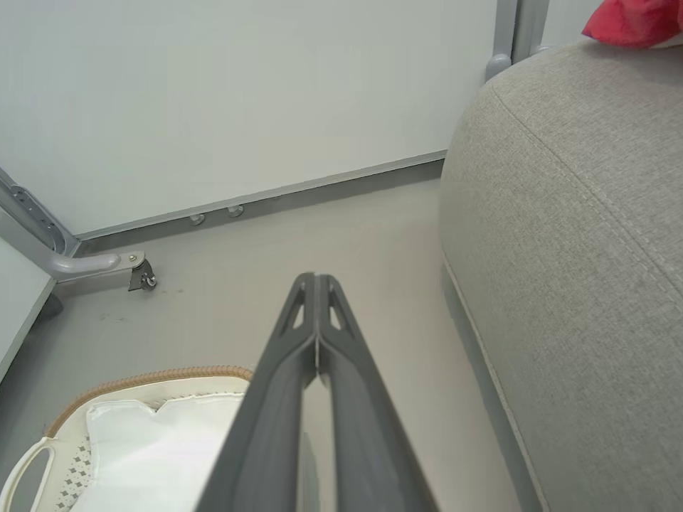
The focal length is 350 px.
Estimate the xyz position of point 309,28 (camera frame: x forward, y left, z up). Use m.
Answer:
(0.531, 0.049, 0.352)

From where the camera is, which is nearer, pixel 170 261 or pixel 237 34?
pixel 237 34

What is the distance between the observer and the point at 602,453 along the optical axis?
21.5 cm

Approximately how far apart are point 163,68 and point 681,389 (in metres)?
0.689

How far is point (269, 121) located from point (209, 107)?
0.108 m

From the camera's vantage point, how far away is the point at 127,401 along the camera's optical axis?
41.5 centimetres

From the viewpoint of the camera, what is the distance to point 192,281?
0.713 metres

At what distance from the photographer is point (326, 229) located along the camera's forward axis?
2.430ft

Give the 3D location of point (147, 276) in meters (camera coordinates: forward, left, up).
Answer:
(0.691, 0.404, -0.043)

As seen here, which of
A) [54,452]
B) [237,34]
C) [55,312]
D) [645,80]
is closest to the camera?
[645,80]

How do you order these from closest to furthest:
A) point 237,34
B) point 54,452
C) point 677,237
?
point 677,237, point 54,452, point 237,34

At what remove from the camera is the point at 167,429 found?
432 millimetres

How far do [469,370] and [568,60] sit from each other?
0.378m

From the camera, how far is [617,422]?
20.4cm

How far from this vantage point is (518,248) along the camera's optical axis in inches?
11.17

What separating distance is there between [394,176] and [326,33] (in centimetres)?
35.3

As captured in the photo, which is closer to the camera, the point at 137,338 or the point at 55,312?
the point at 137,338

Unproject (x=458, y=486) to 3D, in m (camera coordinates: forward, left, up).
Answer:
(0.417, -0.135, -0.267)

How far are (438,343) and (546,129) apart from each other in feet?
1.111

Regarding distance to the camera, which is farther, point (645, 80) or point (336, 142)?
point (336, 142)

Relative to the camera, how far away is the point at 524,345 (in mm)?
288

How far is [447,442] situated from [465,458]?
0.025m

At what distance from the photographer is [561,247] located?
245 mm
